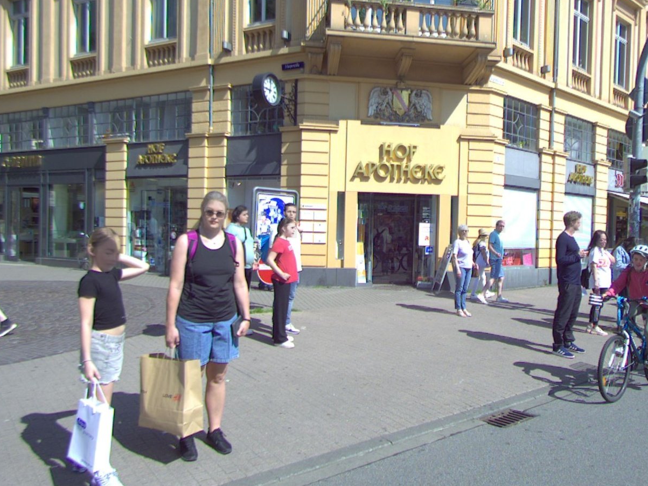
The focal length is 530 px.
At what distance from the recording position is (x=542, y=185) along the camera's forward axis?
15.0m

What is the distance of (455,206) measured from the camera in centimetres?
1385

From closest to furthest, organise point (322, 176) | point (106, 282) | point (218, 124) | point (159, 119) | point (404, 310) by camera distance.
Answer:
point (106, 282)
point (404, 310)
point (322, 176)
point (218, 124)
point (159, 119)

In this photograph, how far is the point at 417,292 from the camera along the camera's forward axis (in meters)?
12.6

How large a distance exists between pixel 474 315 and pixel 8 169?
17.4m

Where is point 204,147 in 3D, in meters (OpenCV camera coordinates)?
(-3.20, -2.50, 14.82)

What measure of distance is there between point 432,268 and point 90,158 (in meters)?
11.1

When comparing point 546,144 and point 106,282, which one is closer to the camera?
point 106,282

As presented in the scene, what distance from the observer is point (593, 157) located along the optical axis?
17.1 m

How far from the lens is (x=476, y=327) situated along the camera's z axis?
845 cm

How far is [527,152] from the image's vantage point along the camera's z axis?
1461 cm

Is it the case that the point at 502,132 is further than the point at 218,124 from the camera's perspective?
No

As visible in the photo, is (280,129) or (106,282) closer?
(106,282)

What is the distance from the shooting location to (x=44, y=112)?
60.7ft

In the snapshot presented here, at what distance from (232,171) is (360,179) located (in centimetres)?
354

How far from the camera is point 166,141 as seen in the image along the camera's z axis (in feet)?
51.2

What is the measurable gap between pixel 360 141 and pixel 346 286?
3.44 metres

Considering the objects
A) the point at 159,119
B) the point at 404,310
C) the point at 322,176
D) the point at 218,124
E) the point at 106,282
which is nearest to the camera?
the point at 106,282

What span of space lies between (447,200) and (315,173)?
3376 mm

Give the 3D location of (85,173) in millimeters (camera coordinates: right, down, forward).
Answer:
(-7448, -2091, 17465)

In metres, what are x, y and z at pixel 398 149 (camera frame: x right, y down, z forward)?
(1.87, -2.24, 13.20)

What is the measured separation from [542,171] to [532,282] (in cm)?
311

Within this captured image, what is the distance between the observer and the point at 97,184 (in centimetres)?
1755
